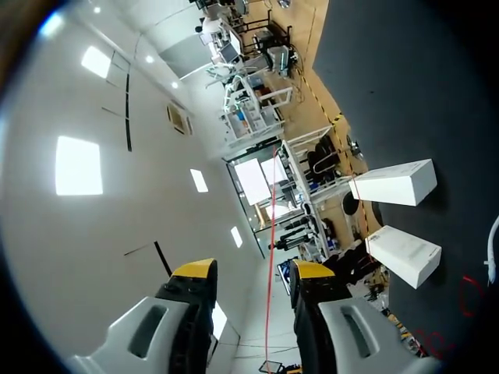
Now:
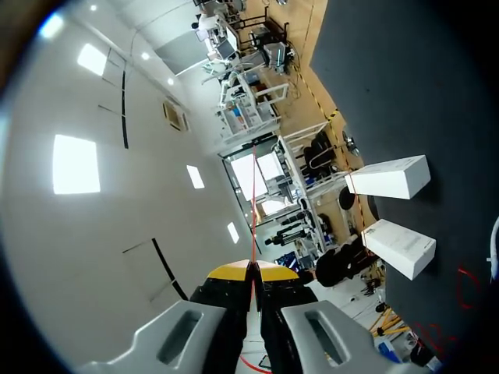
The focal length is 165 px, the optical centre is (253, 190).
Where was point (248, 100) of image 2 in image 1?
[252, 104]
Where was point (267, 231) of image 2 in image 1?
[270, 235]
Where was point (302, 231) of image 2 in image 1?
[306, 235]
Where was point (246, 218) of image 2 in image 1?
[250, 222]
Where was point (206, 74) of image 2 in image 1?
[210, 78]
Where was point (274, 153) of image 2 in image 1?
[277, 157]
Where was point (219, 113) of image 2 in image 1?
[223, 117]
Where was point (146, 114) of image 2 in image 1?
[150, 118]
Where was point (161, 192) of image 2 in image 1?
[164, 196]
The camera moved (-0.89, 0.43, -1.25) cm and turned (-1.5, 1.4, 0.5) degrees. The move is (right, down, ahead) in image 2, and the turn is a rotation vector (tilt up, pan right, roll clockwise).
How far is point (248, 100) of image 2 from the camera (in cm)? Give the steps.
Match in image 1: (252, 104)
Lens distortion: too large to triangulate
Depth ≈ 431.5 cm
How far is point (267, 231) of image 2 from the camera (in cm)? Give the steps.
Match in image 1: (270, 235)
Lens distortion: small
Corrected for the turn = (270, 235) rotated by (1.5, -1.4, -0.5) degrees = (266, 230)
Parallax in x = 266 - 267 = -1 px, too small to triangulate
Depth ≈ 619.6 cm
